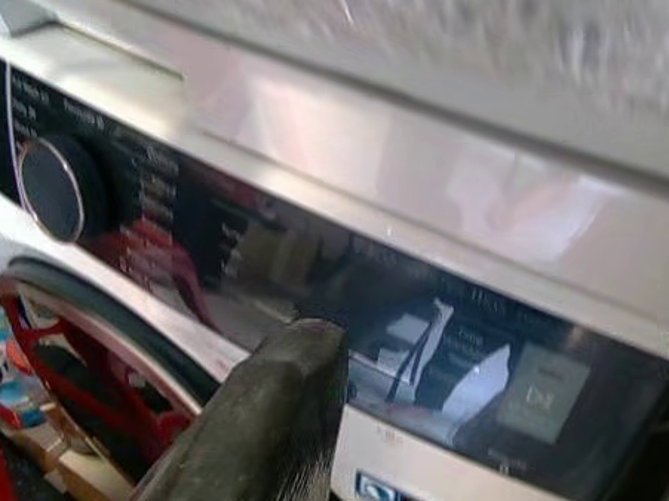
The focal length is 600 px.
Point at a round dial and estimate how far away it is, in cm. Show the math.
Position in the image: (61, 186)
Opposite edges: (52, 136), (73, 241)
Size in pixels = √((73 - 52)² + (241 - 136)²) = 107 px
True size ≈ 5.0 cm
Depth = focal length × true size / size in pixels = 600 × 5.0 / 107 = 28.0 cm
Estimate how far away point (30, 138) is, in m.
0.308
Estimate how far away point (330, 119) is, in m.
0.199
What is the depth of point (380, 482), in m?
0.293
